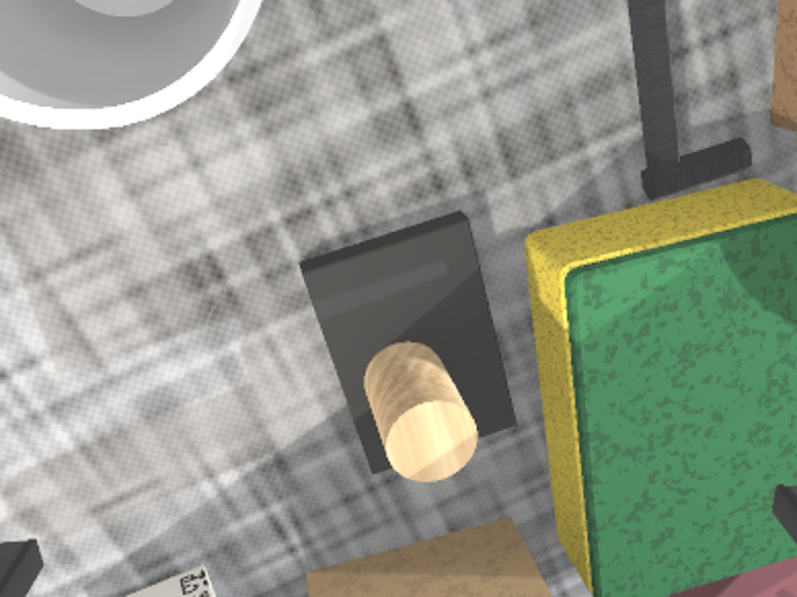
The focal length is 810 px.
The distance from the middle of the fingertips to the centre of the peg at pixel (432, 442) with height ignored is 4 centimeters.
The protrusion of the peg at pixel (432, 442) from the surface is 3 centimeters.
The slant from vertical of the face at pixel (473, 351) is 90 degrees.
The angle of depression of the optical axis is 66 degrees.
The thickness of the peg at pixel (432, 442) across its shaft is 2 centimeters.
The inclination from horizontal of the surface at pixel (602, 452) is 0 degrees.
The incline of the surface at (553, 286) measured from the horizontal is 89 degrees.
